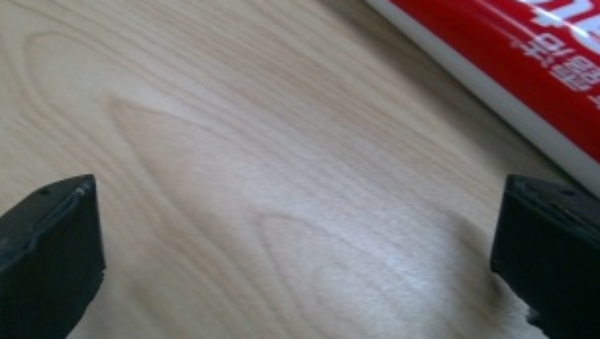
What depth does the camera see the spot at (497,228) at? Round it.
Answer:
The spot at (497,228) sits about 4 in away.
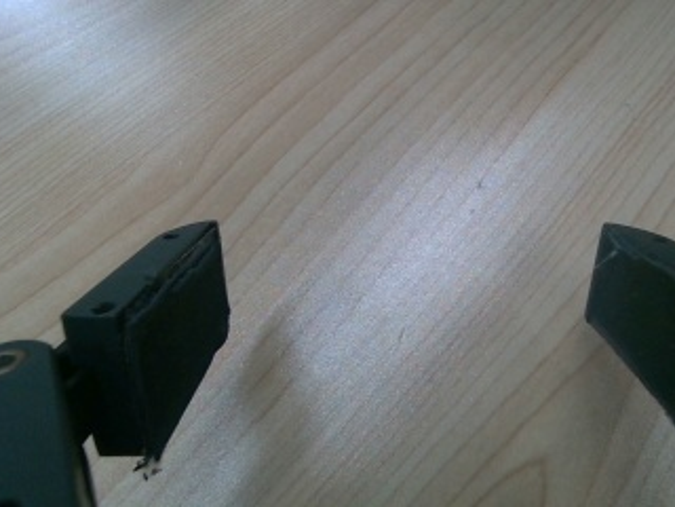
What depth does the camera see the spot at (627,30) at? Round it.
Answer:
The spot at (627,30) sits about 6 in away.
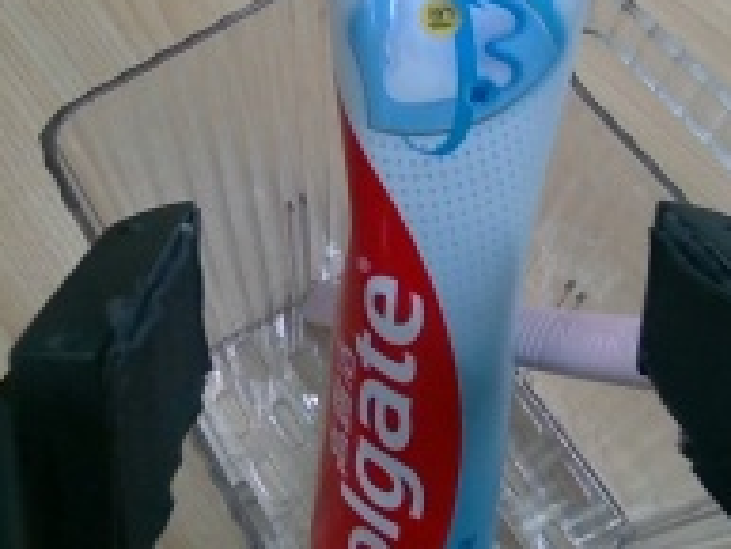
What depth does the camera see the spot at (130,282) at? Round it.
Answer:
The spot at (130,282) sits about 3 in away.
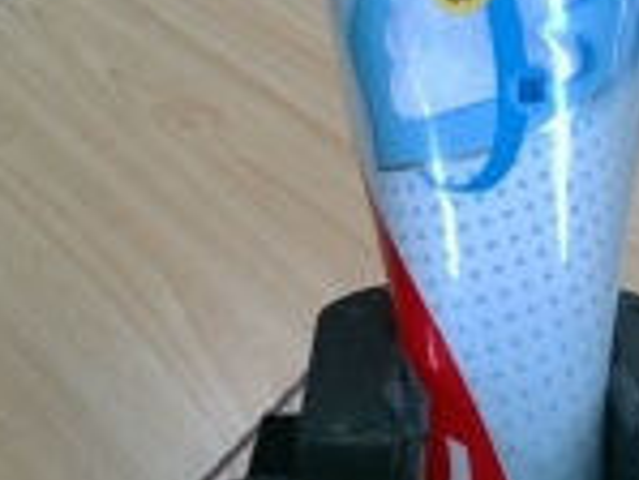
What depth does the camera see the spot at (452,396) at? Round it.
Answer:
The spot at (452,396) sits about 3 in away.
